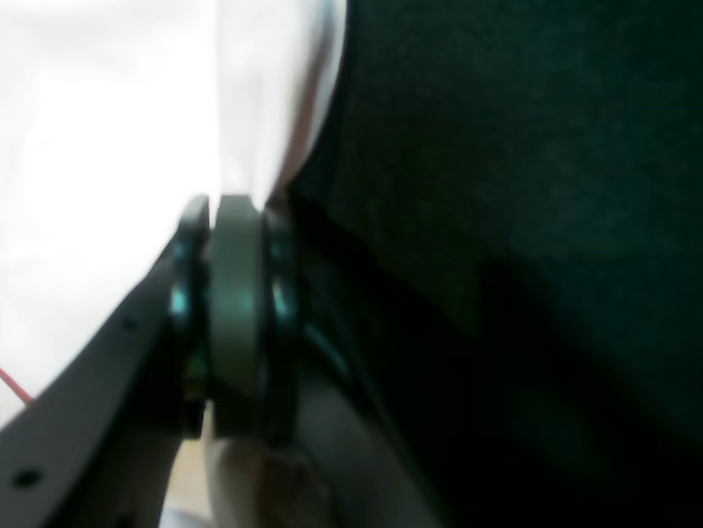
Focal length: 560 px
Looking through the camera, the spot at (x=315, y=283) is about 4 inches away.
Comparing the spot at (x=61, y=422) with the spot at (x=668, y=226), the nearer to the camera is the spot at (x=61, y=422).
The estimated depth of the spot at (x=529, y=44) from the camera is 5 inches.
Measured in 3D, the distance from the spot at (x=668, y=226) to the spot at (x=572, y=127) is 1 inch.
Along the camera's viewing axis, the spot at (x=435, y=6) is 5 inches out.
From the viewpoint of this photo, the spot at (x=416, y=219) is 5 inches away.
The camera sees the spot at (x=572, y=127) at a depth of 5 inches.
